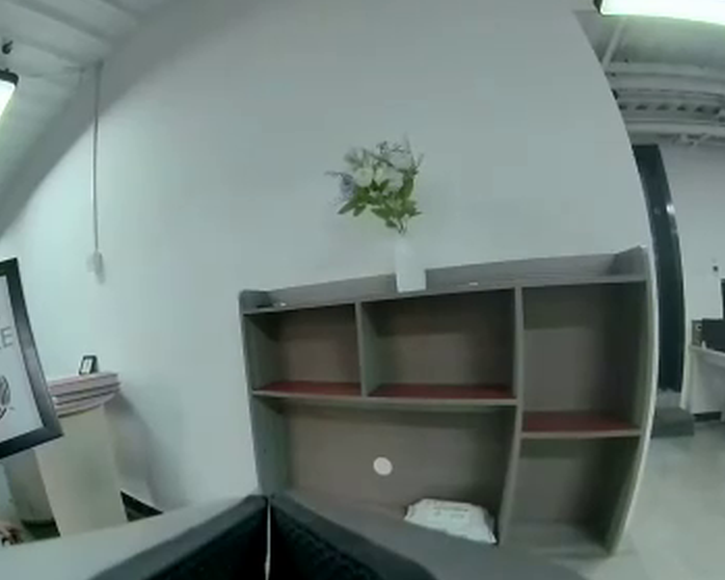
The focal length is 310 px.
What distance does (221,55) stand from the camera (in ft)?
3.25

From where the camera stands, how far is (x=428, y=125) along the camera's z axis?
779 mm

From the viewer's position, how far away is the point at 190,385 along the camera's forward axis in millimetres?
993

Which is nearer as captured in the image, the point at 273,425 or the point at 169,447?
the point at 273,425

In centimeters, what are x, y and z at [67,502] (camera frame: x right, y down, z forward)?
(-99.5, 74.5, 62.1)

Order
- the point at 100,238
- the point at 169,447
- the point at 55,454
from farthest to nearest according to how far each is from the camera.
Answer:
the point at 100,238
the point at 169,447
the point at 55,454

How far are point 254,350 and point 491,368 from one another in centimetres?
58.4

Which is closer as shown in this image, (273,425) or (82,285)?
(273,425)

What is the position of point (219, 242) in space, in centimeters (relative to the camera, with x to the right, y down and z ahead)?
(-46.2, -17.0, 96.3)

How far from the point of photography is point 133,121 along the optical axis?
3.760 feet

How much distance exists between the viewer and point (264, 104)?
925 mm

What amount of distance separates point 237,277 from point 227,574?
0.95 meters

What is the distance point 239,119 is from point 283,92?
17.5 centimetres

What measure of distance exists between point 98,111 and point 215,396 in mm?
1734

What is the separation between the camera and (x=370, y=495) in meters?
0.78

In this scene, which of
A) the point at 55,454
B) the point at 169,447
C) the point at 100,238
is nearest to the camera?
the point at 55,454

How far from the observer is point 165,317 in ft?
3.41

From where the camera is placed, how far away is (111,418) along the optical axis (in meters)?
1.17

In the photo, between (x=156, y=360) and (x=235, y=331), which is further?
(x=156, y=360)

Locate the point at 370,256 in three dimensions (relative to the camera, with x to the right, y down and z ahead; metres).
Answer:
(0.022, -0.084, 0.816)

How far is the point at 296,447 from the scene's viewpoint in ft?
2.80

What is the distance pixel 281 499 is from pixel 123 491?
1915 mm

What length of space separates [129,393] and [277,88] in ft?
4.59
